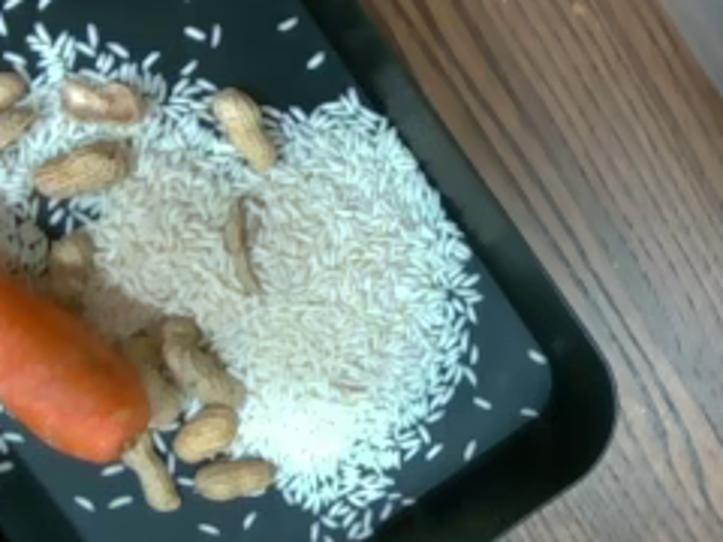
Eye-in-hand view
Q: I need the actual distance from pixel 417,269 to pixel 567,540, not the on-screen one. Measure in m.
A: Roughly 0.100 m.
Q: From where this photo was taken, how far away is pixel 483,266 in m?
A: It's roughly 0.295 m from the lens.
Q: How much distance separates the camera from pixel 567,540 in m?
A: Close to 0.305 m.
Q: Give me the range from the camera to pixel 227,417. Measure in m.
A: Approximately 0.295 m.
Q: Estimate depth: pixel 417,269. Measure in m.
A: 0.294 m from the camera.
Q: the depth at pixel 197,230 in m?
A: Somewhere near 0.292 m.
